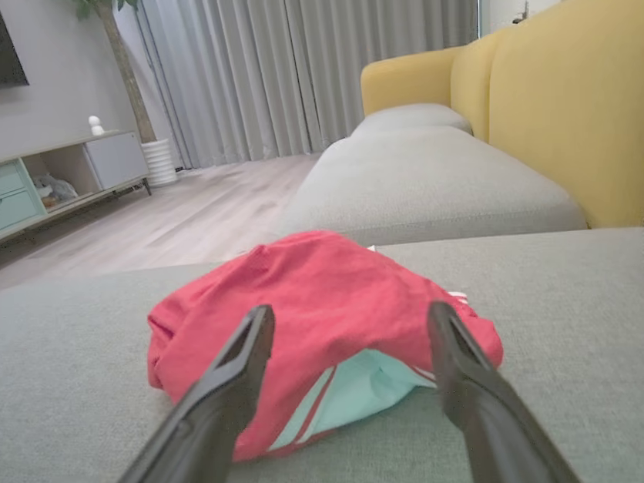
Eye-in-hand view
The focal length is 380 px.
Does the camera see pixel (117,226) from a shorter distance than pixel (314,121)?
yes

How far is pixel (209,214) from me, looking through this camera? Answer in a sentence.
Looking through the camera, pixel (209,214) is about 2.29 m away.

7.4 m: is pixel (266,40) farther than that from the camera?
no

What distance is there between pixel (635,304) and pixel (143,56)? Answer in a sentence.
Taking depth into account, pixel (635,304) and pixel (143,56) are 4.46 m apart.

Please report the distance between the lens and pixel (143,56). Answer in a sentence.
The picture puts pixel (143,56) at a depth of 3.87 m.

